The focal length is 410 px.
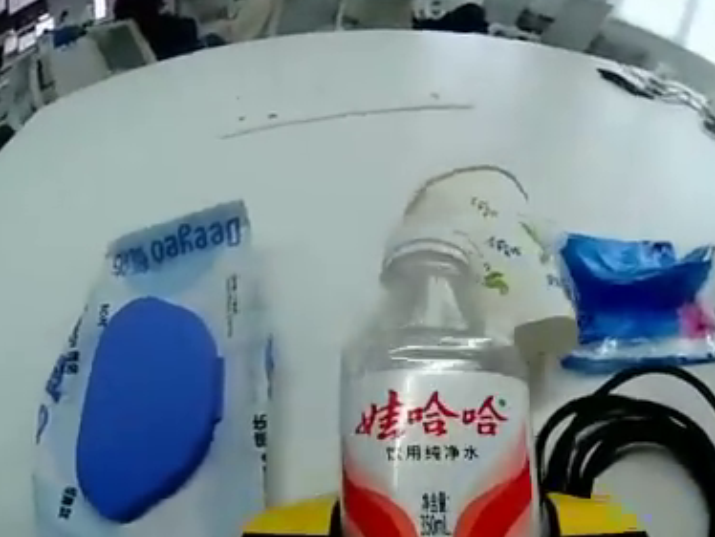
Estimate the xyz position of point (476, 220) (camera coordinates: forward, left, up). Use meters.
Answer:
(0.159, -0.048, 0.020)

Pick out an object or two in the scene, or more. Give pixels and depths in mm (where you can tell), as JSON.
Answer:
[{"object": "white table", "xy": [411, 106], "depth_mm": 441}, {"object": "coiled black cable", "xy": [641, 461]}, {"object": "blue plastic packet", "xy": [645, 300], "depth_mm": 195}, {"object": "paper cup", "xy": [498, 249], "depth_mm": 151}, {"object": "clear water bottle", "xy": [436, 488]}]

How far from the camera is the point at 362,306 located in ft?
0.69

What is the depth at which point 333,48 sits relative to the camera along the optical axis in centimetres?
70.1

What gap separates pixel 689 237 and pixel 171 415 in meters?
0.41

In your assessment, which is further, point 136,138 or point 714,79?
point 714,79

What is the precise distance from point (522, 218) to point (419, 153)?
0.660ft

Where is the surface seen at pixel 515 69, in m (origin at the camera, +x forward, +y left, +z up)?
(0.664, -0.277, 0.390)

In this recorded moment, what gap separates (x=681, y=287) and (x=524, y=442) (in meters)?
0.20

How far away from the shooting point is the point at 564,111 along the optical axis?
49.2cm

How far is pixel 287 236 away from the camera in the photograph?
25.8 centimetres

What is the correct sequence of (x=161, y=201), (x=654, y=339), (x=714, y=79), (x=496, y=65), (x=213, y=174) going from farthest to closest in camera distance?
(x=714, y=79) > (x=496, y=65) > (x=213, y=174) > (x=161, y=201) > (x=654, y=339)

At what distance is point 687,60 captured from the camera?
1502 mm

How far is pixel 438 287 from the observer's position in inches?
4.44

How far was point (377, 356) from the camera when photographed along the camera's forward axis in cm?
9.7

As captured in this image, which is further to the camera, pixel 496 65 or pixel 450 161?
pixel 496 65

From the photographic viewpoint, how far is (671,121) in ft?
1.97

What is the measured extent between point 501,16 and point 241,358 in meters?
2.97
